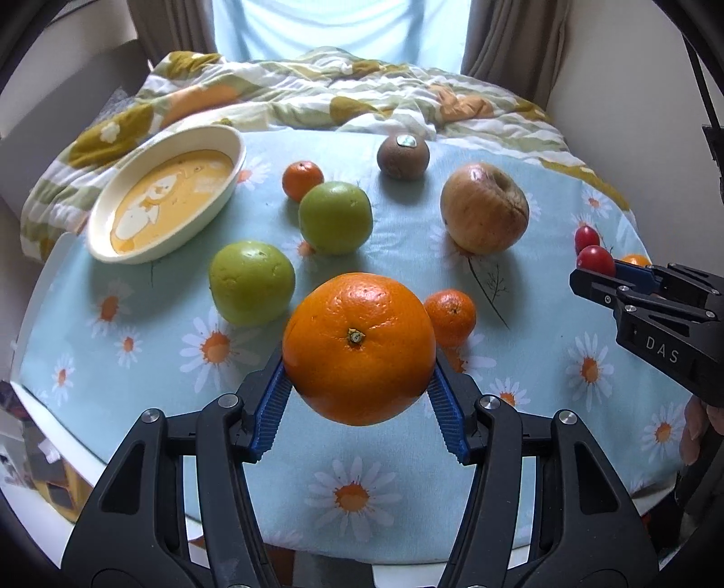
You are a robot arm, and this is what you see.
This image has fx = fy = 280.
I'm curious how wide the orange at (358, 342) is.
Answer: 5.3 cm
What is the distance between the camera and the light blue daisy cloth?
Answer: 16.6 cm
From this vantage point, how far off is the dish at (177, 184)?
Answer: 24.9 cm
